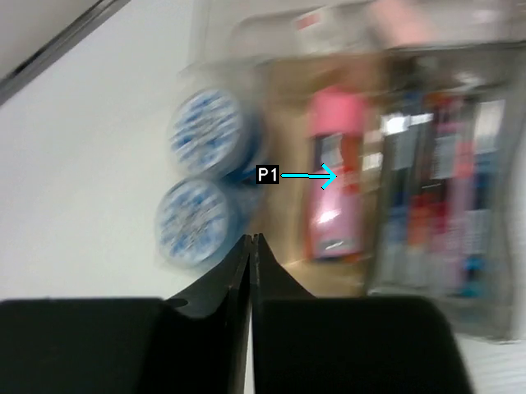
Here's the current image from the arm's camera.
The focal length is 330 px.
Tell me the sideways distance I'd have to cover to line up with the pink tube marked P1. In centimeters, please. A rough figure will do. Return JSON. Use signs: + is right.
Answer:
{"right_cm": 5}
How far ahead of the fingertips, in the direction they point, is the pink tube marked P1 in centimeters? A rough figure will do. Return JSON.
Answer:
{"estimate_cm": 7}
